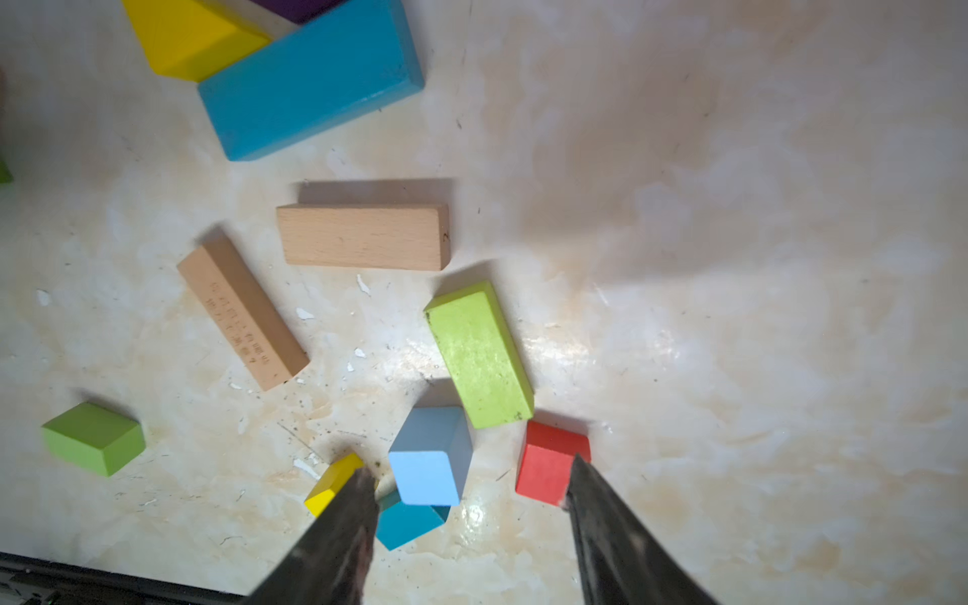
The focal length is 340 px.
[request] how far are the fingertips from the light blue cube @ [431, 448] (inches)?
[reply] ~2.6 in
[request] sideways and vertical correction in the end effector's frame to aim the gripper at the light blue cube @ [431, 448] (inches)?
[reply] left 0.8 in, then down 1.6 in
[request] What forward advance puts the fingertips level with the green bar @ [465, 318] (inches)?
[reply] ~2.5 in
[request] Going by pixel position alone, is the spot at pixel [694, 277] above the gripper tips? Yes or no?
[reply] yes
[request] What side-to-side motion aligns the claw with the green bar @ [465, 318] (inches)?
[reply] left 0.2 in
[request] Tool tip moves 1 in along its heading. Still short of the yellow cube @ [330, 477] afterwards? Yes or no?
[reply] yes
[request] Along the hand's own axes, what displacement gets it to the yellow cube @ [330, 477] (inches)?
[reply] left 3.3 in, then down 3.5 in, then forward 2.7 in
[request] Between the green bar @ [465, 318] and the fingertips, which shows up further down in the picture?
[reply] the fingertips
